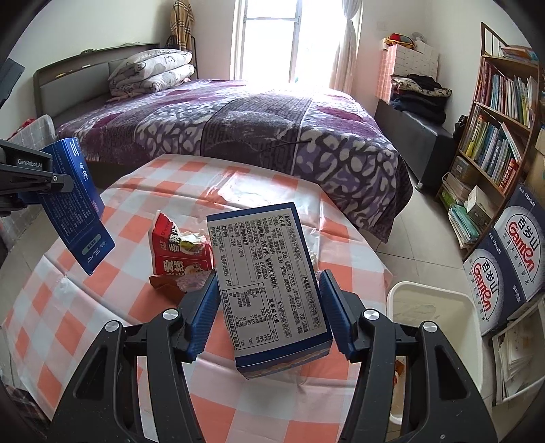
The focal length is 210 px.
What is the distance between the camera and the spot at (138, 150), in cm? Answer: 58.4
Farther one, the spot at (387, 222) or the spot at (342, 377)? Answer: spot at (387, 222)
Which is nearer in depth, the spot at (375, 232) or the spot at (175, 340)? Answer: spot at (175, 340)
